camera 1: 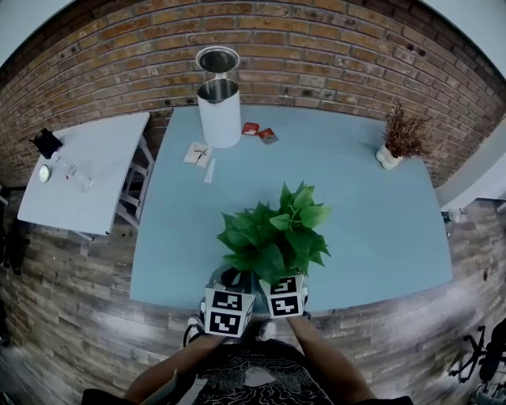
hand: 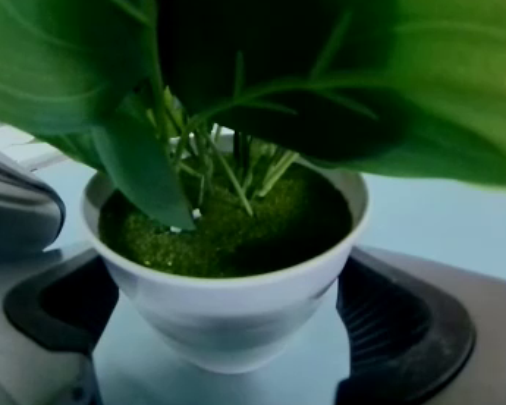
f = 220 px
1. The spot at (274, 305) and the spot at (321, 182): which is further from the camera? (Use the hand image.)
the spot at (321, 182)
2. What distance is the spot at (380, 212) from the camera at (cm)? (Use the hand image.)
22.1 centimetres
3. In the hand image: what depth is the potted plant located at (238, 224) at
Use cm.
11.0 centimetres
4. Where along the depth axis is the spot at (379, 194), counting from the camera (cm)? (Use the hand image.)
25.0 centimetres
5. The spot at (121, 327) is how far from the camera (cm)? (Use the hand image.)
11.7 centimetres
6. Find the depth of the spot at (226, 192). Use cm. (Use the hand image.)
11.1 centimetres
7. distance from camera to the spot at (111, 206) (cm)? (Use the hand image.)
10.2 centimetres
